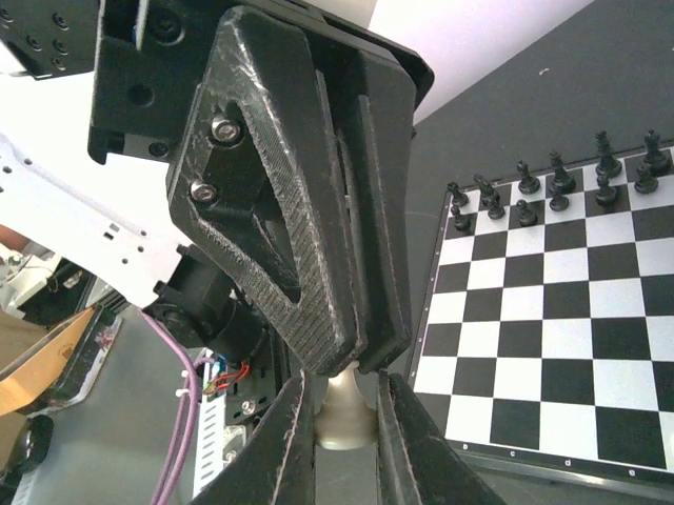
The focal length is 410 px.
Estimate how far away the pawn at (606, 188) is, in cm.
35.3
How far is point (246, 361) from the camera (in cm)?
47.3
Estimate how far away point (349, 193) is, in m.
0.103
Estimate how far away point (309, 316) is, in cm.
8.6
